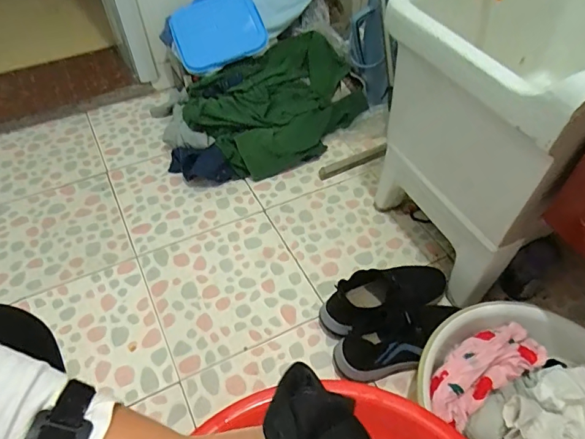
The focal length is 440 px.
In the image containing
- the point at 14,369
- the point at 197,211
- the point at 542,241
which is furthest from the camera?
the point at 197,211

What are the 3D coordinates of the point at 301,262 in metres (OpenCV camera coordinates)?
(0.019, 0.089, 0.911)

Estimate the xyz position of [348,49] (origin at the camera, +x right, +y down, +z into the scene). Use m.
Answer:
(0.159, -0.481, 1.234)

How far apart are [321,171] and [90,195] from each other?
0.548 meters

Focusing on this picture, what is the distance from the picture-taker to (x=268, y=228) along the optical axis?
0.958 meters

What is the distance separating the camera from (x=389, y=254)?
92.2cm

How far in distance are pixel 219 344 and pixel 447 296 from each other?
0.435 metres

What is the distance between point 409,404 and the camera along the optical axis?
0.567 m

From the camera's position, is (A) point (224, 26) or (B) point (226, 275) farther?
(A) point (224, 26)

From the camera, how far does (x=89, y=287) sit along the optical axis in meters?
0.856

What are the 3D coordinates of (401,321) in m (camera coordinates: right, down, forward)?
(0.182, 0.170, 0.727)

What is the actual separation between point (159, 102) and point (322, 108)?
470mm

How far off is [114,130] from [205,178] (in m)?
0.326

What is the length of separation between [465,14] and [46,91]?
1076 mm

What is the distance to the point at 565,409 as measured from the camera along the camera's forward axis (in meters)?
0.628

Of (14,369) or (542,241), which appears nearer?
(14,369)

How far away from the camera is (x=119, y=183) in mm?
1045

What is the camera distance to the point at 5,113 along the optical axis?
1204 millimetres

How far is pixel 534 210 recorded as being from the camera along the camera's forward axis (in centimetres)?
62.5

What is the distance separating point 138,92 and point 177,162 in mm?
343

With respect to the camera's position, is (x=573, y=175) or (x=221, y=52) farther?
(x=221, y=52)

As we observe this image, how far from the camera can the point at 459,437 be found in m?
0.543

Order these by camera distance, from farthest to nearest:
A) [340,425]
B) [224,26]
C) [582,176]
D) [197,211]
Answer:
[224,26] > [197,211] > [582,176] > [340,425]
